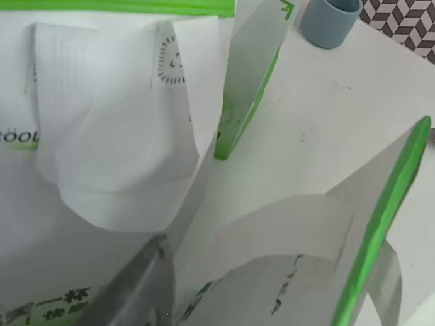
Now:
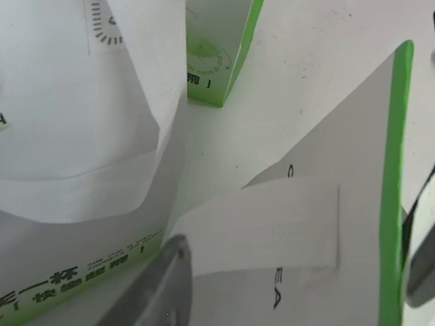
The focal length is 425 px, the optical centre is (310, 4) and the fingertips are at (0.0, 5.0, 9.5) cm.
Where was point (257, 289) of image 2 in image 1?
[261, 298]
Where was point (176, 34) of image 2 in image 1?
[219, 81]
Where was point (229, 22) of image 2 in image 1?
[246, 80]
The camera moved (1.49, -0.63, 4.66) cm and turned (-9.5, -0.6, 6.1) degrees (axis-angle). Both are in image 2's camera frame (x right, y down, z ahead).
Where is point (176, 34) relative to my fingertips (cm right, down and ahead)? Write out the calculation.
Match in image 1: (219, 81)
Lens distortion: small
With the camera's turn undone = (219, 81) rotated by (9.5, 0.6, -6.1) degrees = (230, 19)
Shift in x = 230 - 176 = 54 px
Pixels from centre = 230 - 310 = -80 px
Depth = (focal length · move right - pixels from centre · move ahead) / shift = (425 · 1.49 - (-80) · 4.66) / 54 = (633.25 - (-372.8)) / 54 = 1006.05 / 54 = 18.6 cm
Right of the camera = (x - centre x) · depth / focal length = (176 - 310) · 18.6 / 425 = -5.9 cm
Down from the camera = (y - centre y) · depth / focal length = (34 - 4) · 18.6 / 425 = 1.3 cm
From the fingertips = (right, down, depth) - fingertips = (-5.9, 1.3, 18.6) - (0.0, 5.0, 9.5) = (-5.9, -3.7, 9.1) cm
Between the fingers? no
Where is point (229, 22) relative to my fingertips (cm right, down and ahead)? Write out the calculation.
Match in image 1: (246, 80)
Lens distortion: small
With the camera's turn undone = (246, 80) rotated by (9.5, 0.6, -6.1) degrees = (256, 15)
Shift in x = 256 - 229 = 27 px
Pixels from centre = 256 - 310 = -54 px
Depth = (focal length · move right - pixels from centre · move ahead) / shift = (425 · 1.49 - (-54) · 4.66) / 27 = (633.25 - (-251.64)) / 27 = 884.89 / 27 = 32.8 cm
Right of the camera = (x - centre x) · depth / focal length = (229 - 310) · 32.8 / 425 = -6.3 cm
Down from the camera = (y - centre y) · depth / focal length = (22 - 4) · 32.8 / 425 = 1.4 cm
From the fingertips = (right, down, depth) - fingertips = (-6.3, 1.4, 32.8) - (0.0, 5.0, 9.5) = (-6.3, -3.6, 23.3) cm
Between the fingers? no
